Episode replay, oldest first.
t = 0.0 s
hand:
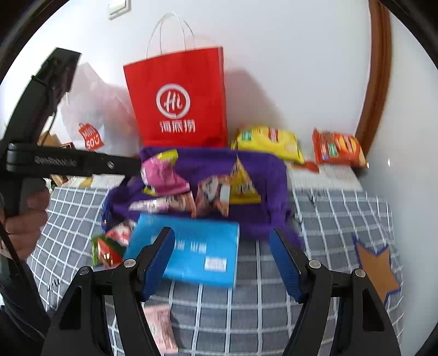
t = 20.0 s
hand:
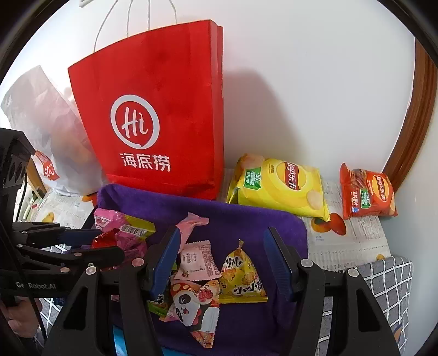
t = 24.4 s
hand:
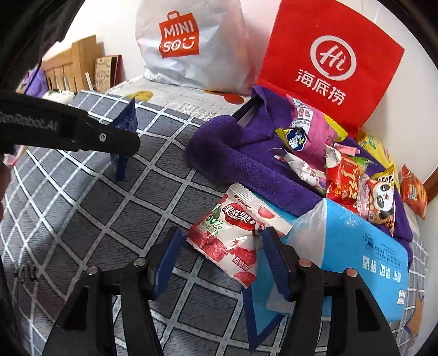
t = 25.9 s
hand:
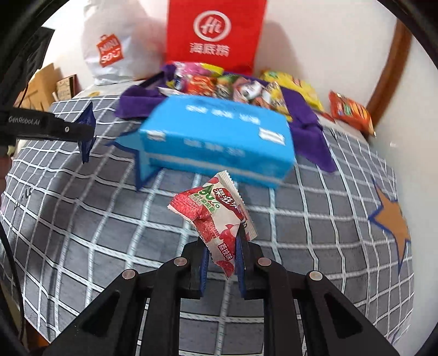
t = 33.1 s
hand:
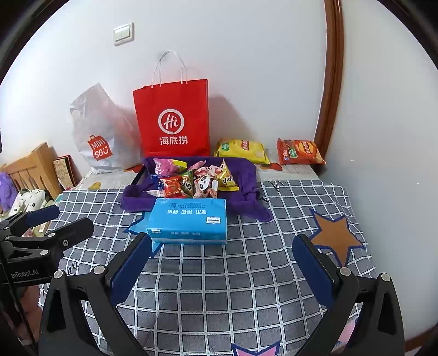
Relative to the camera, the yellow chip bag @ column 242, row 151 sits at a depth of 56.5 cm.
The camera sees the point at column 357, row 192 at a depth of 44.1 cm.
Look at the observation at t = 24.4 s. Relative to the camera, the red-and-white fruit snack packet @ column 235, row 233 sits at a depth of 11.5 cm.
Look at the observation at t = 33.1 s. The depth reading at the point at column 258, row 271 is 28.4 cm.
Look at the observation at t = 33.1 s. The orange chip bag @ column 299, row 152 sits 57.8 cm from the camera.
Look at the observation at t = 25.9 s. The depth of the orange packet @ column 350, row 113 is 36.0 cm.
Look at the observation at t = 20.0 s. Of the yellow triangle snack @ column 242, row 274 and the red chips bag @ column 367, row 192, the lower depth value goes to the yellow triangle snack.
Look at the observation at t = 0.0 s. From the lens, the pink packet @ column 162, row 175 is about 30.8 cm away.
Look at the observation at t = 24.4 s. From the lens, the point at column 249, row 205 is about 14.7 cm away.
